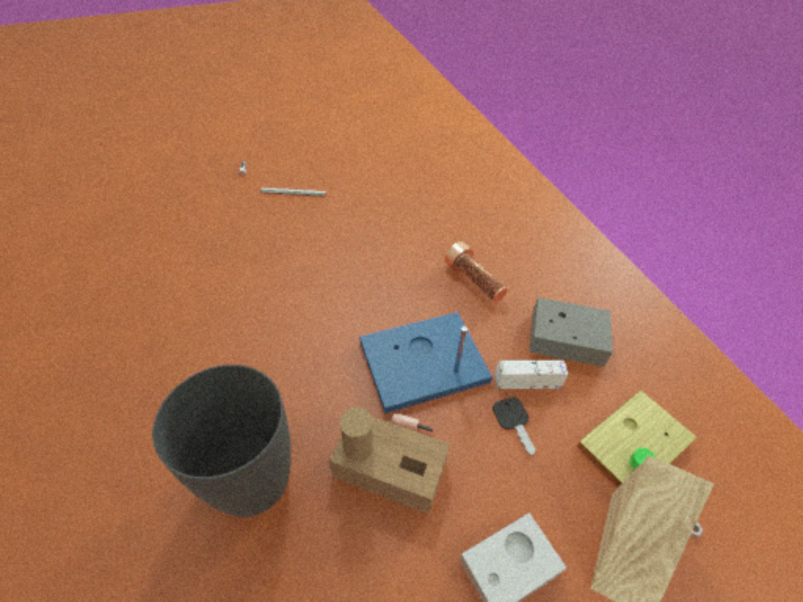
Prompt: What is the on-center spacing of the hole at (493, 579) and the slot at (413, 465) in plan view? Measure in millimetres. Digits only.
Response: 92

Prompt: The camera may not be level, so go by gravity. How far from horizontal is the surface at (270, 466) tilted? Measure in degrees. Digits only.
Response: 88

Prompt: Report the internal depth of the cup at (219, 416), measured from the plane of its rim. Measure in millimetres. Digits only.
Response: 97

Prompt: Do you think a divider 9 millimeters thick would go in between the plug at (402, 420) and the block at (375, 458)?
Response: yes

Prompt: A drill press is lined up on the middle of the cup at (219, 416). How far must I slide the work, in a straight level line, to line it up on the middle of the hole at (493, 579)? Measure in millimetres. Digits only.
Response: 200

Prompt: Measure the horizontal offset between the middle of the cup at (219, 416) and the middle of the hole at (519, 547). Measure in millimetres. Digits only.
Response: 214

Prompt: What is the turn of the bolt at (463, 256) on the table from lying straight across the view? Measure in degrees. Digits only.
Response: 56

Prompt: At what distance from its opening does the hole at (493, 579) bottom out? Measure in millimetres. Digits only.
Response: 4

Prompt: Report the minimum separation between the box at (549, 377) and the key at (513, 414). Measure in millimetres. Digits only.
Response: 10

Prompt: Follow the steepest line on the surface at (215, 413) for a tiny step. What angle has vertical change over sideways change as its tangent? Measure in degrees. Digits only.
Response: 85

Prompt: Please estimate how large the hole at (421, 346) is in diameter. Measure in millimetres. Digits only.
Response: 23

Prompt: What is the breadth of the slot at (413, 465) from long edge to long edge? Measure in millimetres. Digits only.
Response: 11

